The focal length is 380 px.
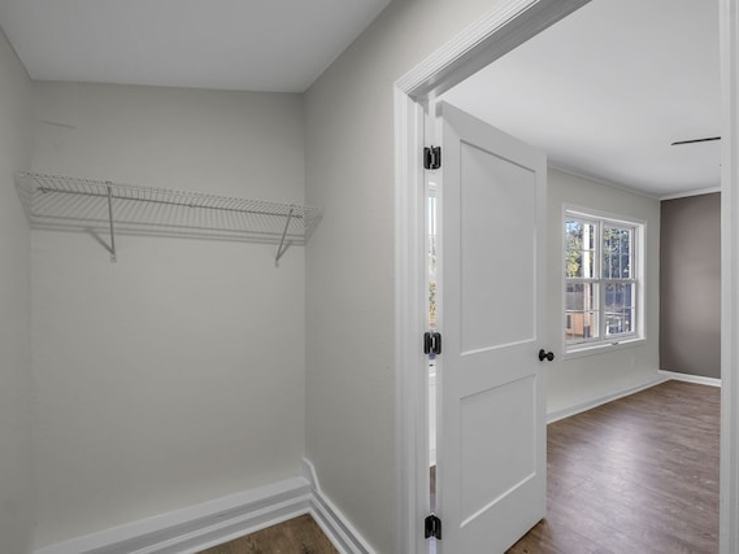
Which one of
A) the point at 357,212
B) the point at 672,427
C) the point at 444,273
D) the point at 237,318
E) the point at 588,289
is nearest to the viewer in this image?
the point at 444,273

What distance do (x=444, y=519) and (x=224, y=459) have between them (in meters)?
1.19

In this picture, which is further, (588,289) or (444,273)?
(588,289)

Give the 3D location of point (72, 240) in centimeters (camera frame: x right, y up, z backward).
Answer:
(-132, 16, -172)

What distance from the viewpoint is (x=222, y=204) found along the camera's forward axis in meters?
2.02

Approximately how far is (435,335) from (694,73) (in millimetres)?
2082

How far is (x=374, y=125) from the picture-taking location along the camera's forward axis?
1.61m

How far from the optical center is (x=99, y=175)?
69.4 inches

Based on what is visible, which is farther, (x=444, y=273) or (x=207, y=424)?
(x=207, y=424)

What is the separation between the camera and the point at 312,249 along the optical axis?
84.5 inches

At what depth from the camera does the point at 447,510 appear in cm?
148

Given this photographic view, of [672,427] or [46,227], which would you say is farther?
[672,427]

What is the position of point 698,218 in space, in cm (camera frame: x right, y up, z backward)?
(418, 74, -479)

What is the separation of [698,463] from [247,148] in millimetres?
3744

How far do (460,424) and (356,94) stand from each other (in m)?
1.50

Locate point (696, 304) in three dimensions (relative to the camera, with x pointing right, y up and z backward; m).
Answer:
(4.16, -0.35, -4.78)

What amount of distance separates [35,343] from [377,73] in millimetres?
1836

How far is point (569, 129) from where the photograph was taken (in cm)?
282

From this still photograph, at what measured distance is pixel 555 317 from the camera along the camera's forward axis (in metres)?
3.64

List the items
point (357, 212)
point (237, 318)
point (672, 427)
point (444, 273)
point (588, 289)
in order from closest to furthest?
point (444, 273) → point (357, 212) → point (237, 318) → point (672, 427) → point (588, 289)

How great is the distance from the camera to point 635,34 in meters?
1.70

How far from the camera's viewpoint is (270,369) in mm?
2146

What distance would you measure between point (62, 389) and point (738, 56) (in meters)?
2.41
